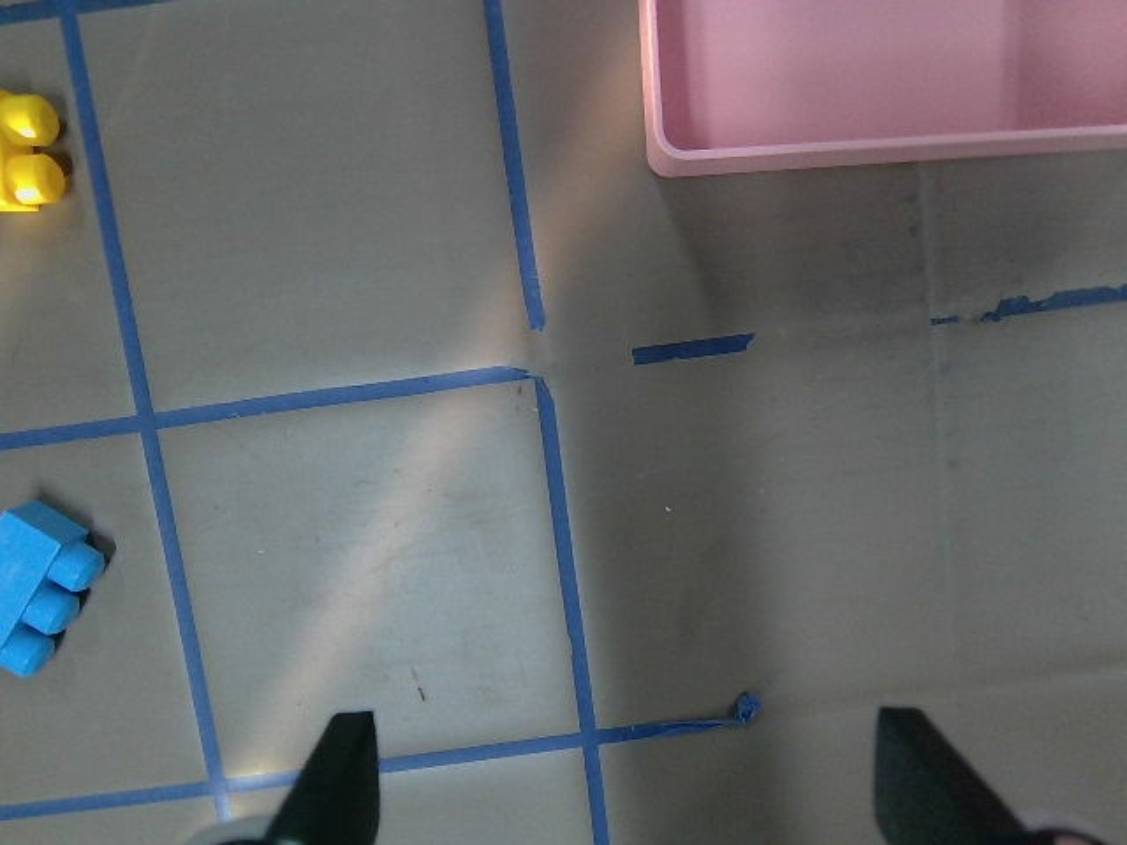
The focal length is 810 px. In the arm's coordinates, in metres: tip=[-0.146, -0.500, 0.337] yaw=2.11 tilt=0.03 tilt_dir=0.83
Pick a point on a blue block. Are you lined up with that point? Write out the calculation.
Blue block: at (48, 562)
Where the gripper would land: (584, 444)
Gap right in the picture ≈ -0.315 m
Gap up in the picture ≈ -0.062 m
Picture right, in the arm's axes = (cos(yaw), sin(yaw)) = (cos(2.11), sin(2.11)) = (-0.513, 0.858)
Picture up, in the arm's axes = (-sin(yaw), cos(yaw)) = (-0.858, -0.513)
Move = gap right * picture right + gap up * picture up = -0.315 * (-0.513, 0.858) + (-0.062) * (-0.858, -0.513) = (0.215, -0.238) m
Target = tip + move = (-0.146, -0.500) + (0.215, -0.238) = (0.069, -0.738) m
Length of the move = sqrt(0.215^2 + (-0.238)^2) = 0.321 m
Lined up (within 0.02 m)? 0.321 >= 0.02, so no
